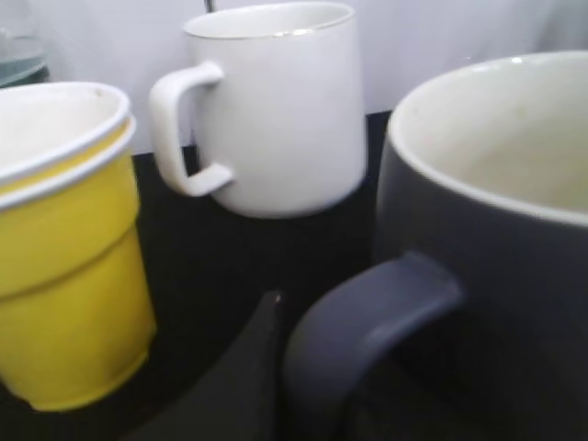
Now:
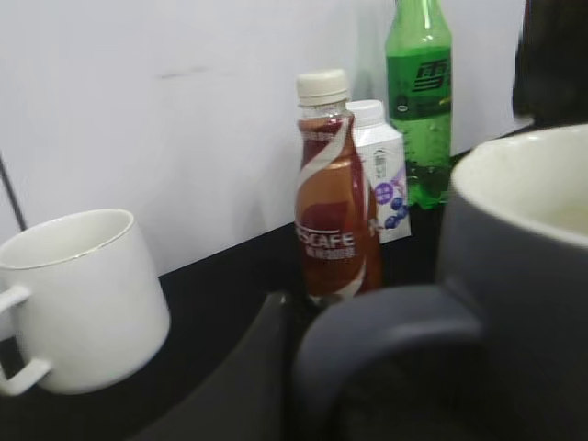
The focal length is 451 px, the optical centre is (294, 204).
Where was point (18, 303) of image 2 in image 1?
[207, 85]
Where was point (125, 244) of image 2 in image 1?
[340, 37]
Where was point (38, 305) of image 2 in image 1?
[227, 93]
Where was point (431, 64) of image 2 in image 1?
out of view
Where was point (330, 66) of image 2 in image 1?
out of view
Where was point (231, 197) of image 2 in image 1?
[451, 29]
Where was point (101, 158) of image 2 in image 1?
out of view
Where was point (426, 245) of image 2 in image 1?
out of view
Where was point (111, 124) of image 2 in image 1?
out of view
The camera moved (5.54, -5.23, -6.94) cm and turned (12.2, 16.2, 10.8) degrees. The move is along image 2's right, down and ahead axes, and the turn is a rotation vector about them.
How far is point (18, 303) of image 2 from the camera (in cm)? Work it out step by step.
Same point in image 1: (207, 85)
Lens distortion: small
Without the rotation = (207, 85) rotated by (-12.2, -16.2, -10.8) degrees = (54, 209)
Shift in y = 209 − 303 = -94 px
Pixels from centre = 209 − 204 = 5 px
Depth = (focal length × move down − pixels from centre × move ahead) / shift = (451 × (-5.23) − 5 × (-6.94)) / (-94) = (-2358.73 − (-34.7)) / (-94) = -2324.03 / (-94) = 24.7 cm
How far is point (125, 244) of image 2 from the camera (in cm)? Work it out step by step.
Same point in image 1: (340, 37)
Lens distortion: small
Without the rotation = (340, 37) rotated by (-12.2, -16.2, -10.8) degrees = (190, 144)
Shift in y = 144 − 244 = -100 px
Pixels from centre = 144 − 204 = -60 px
Depth = (focal length × move down − pixels from centre × move ahead) / shift = (451 × (-5.23) − (-60) × (-6.94)) / (-100) = (-2358.73 − 416.4) / (-100) = -2775.13 / (-100) = 27.8 cm
